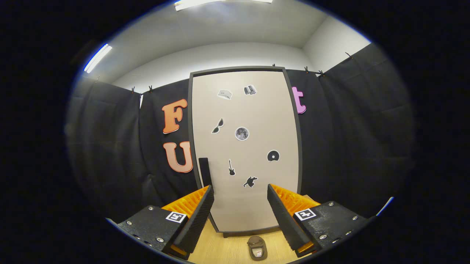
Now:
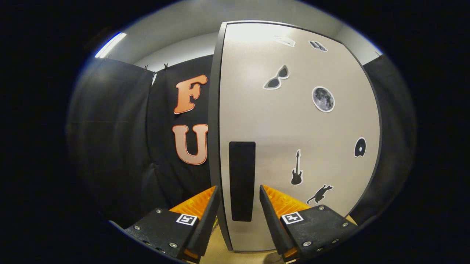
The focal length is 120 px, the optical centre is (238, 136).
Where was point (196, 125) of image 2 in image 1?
[182, 142]
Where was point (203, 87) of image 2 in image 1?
[184, 110]
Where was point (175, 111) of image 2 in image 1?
[164, 131]
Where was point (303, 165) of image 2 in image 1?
[233, 165]
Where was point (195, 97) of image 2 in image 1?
[179, 119]
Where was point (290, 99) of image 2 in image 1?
[223, 137]
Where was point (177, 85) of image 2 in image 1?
[163, 109]
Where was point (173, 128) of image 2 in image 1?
[163, 145]
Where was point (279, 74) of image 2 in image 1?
[218, 124]
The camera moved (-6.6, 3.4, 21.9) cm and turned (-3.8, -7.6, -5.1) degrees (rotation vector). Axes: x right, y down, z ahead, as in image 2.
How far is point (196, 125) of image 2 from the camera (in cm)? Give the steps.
Match in image 1: (182, 142)
Lens distortion: too large to triangulate
Depth ≈ 71.1 cm
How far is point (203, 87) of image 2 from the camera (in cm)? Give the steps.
Match in image 1: (184, 110)
Lens distortion: too large to triangulate
Depth ≈ 72.2 cm
